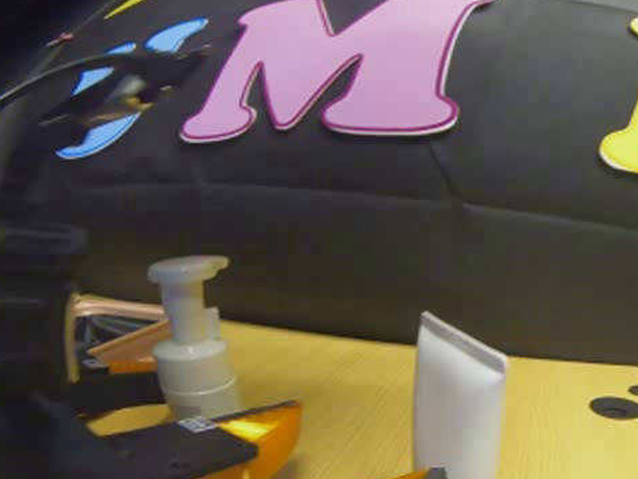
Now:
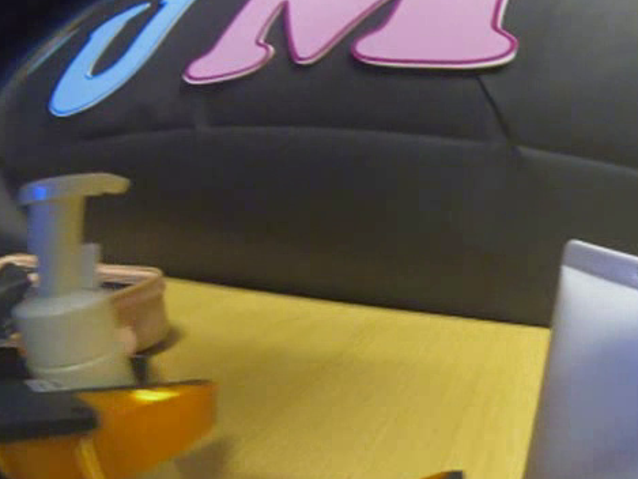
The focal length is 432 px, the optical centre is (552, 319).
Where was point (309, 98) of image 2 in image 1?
[289, 161]
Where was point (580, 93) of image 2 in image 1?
[513, 154]
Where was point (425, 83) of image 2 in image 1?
[384, 151]
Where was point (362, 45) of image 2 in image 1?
[329, 113]
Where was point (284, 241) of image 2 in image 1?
[274, 284]
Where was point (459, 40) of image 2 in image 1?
[409, 107]
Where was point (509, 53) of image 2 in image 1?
[451, 120]
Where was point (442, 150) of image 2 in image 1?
[401, 207]
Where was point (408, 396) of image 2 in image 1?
[374, 410]
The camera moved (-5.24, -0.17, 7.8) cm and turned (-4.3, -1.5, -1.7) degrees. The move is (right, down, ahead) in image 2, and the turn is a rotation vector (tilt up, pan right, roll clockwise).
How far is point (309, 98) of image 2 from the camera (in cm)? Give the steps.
Match in image 1: (289, 161)
Lens distortion: too large to triangulate
Estimated depth ≈ 32.8 cm
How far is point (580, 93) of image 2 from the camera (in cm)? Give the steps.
Match in image 1: (513, 154)
Lens distortion: too large to triangulate
Estimated depth ≈ 36.1 cm
